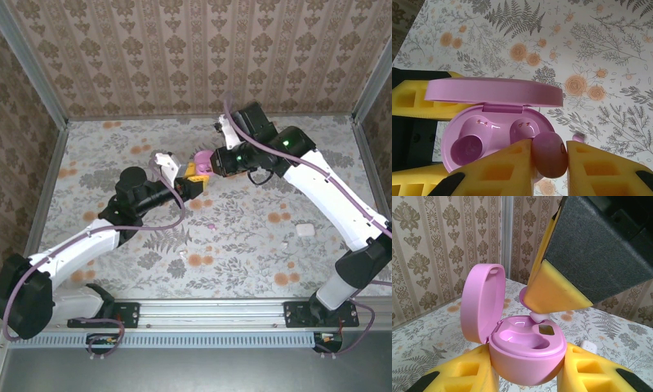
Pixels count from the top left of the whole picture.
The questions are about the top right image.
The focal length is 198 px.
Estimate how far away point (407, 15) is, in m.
0.61
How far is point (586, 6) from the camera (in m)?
0.41
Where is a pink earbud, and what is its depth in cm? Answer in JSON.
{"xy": [549, 152], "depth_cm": 8.0}
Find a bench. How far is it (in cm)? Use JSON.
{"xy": [626, 55], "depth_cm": 36.4}
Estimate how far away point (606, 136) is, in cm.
34.9
